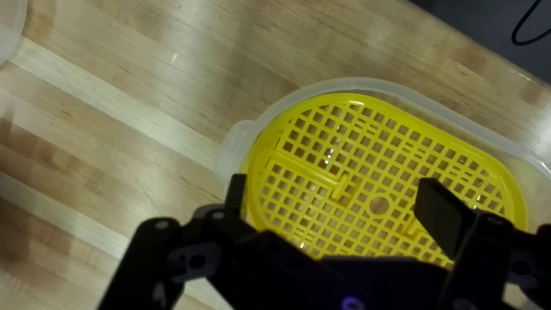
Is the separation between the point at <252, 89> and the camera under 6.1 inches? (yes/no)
no
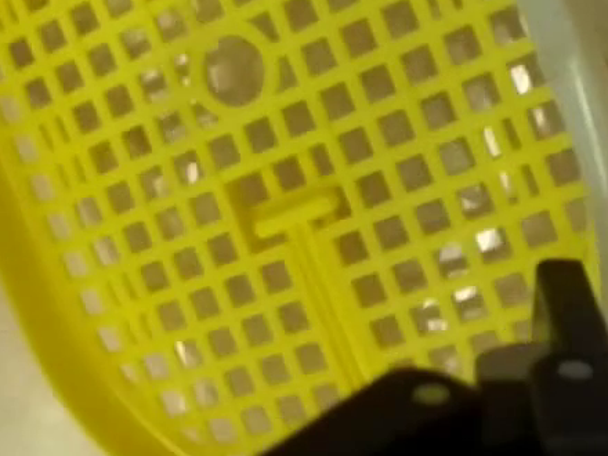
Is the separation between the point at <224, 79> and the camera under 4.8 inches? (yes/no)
no
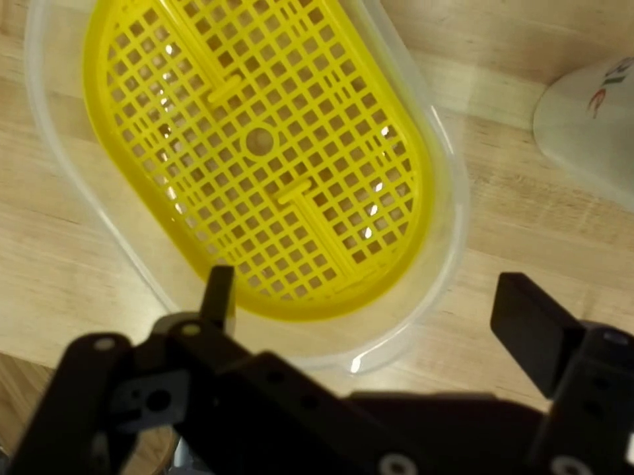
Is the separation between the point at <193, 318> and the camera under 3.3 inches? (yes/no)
no
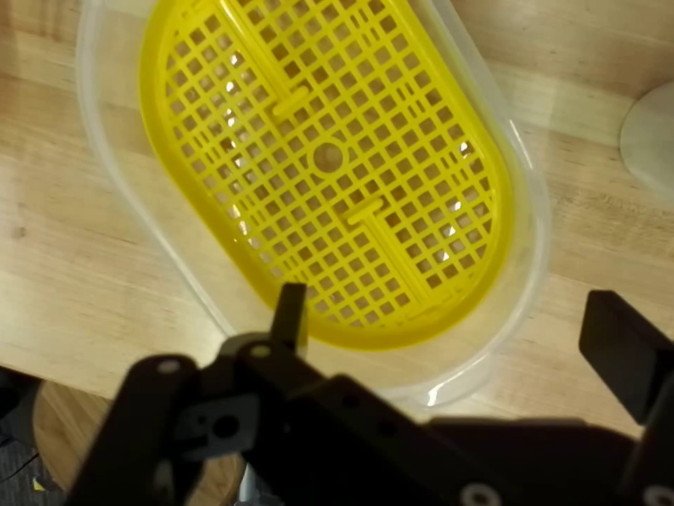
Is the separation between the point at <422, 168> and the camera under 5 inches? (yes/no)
no
